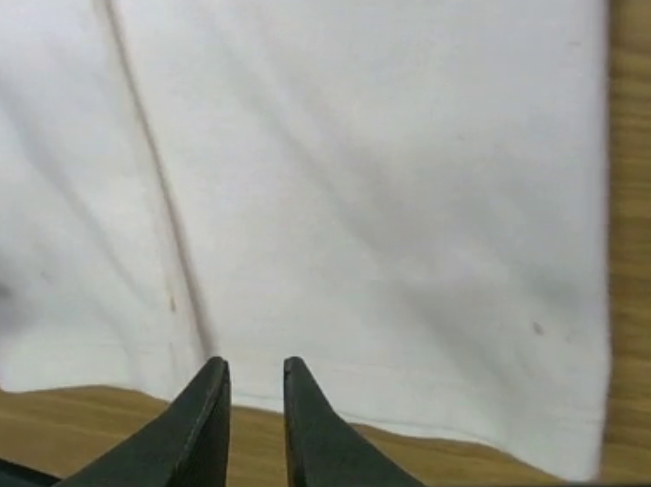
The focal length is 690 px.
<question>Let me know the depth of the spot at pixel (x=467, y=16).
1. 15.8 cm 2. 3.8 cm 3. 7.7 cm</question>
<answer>1. 15.8 cm</answer>
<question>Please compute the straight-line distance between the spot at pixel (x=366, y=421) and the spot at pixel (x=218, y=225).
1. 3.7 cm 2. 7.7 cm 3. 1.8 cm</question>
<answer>2. 7.7 cm</answer>
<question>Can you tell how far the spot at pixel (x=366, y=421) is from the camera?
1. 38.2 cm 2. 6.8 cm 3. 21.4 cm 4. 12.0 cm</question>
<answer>3. 21.4 cm</answer>
